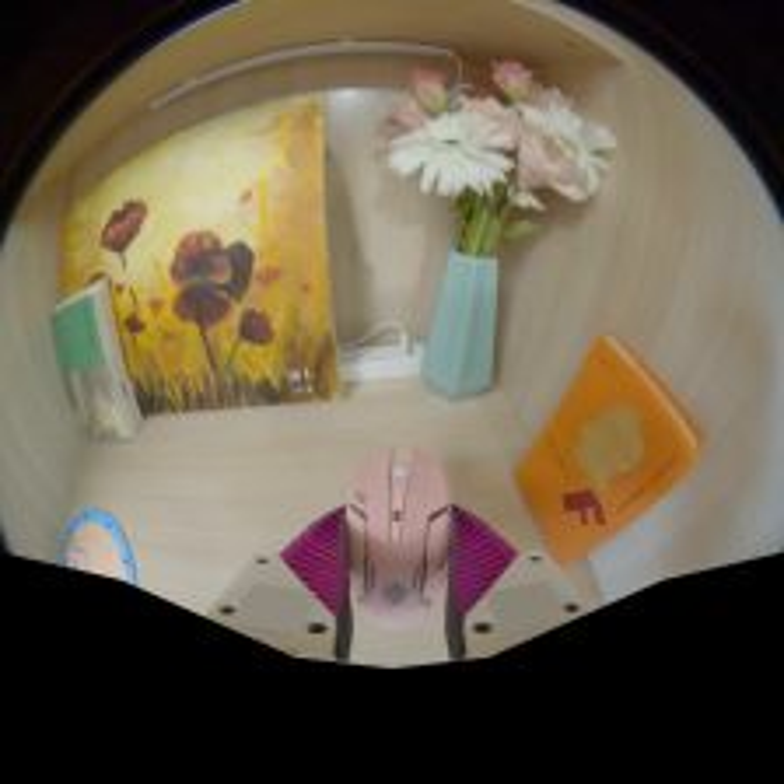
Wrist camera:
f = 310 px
> With view-space z negative in front of the camera, would the poppy painting or the pale pink computer mouse have a z of greater magnitude? Pick the poppy painting or the pale pink computer mouse.
A) the poppy painting
B) the pale pink computer mouse
A
> In a horizontally flipped print of this photo, which half, left or right, should you tell a friend to check for the poppy painting?
A) left
B) right
B
> If the poppy painting and the blue vase swapped places, which way would the blue vase have to move across the image, left or right?
A) right
B) left
B
